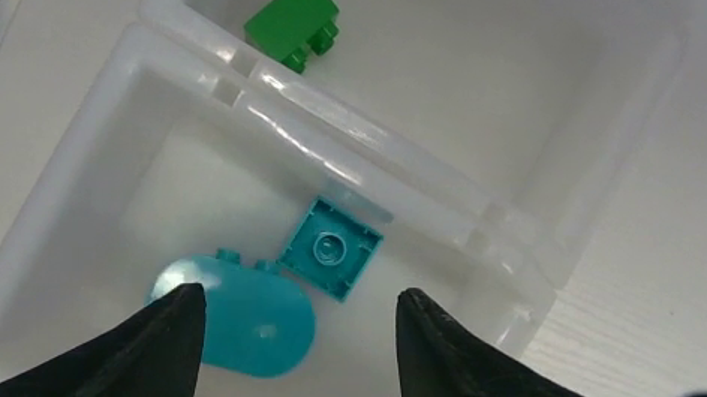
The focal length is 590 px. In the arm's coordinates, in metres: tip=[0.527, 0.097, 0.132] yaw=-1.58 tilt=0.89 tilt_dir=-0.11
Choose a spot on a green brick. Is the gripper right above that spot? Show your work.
Green brick: at (295, 18)
Going straight down, the gripper lands at: (281, 279)
Error right in the picture ≈ 0.005 m
Error up in the picture ≈ 0.097 m
Picture right, in the arm's axes = (cos(yaw), sin(yaw)) = (cos(-1.58), sin(-1.58)) = (-0.009, -1.000)
Picture up, in the arm's axes = (-sin(yaw), cos(yaw)) = (1.000, -0.009)
Move = error right × picture right + error up × picture up = 0.005 × (-0.009, -1.000) + 0.097 × (1.000, -0.009) = (0.097, -0.006) m
Target = tip + move = (0.527, 0.097) + (0.097, -0.006) = (0.624, 0.091) m
Distance to move = √(0.097² + (-0.006)²) = 0.097 m
Lined up (within 0.02 m)? 0.097 ≥ 0.02, so no
